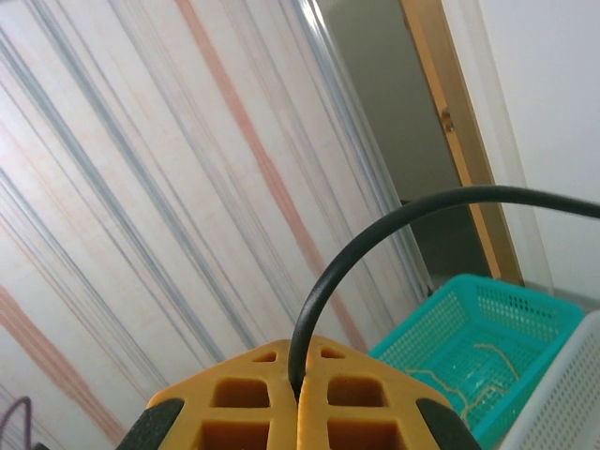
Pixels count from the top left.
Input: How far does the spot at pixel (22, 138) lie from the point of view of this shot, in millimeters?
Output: Roughly 586 millimeters
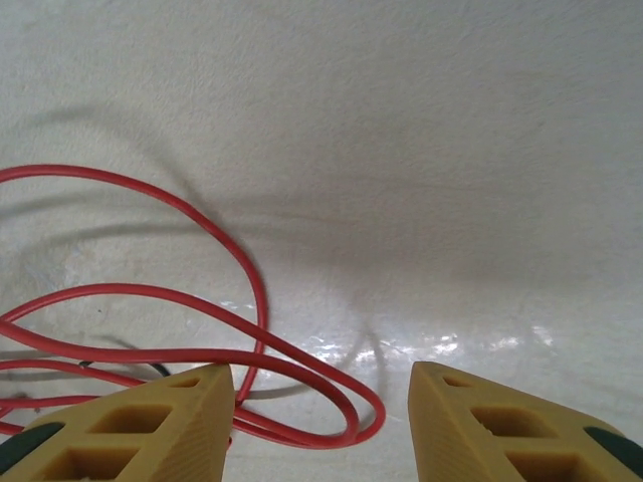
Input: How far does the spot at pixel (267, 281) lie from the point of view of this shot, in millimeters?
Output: Roughly 130 millimeters
